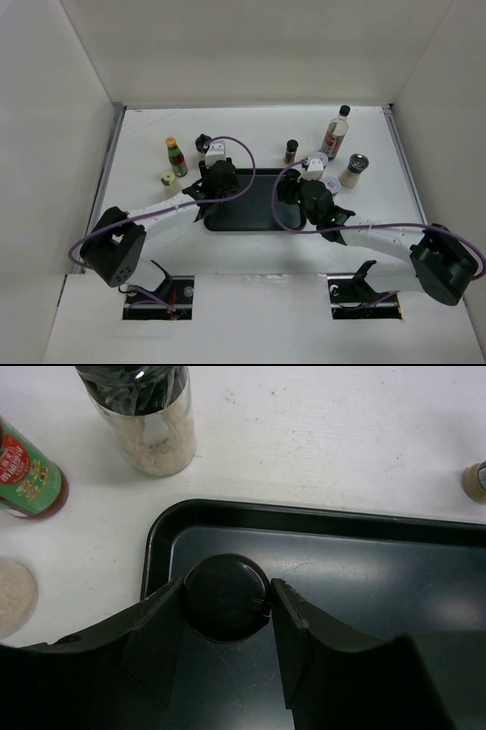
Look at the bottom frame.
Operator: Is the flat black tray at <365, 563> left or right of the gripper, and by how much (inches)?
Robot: Right 4.6 in.
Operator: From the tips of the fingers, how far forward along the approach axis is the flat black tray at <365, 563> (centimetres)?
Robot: Roughly 7.5 cm.
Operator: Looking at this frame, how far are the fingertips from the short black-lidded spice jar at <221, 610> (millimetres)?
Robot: Roughly 16 mm.
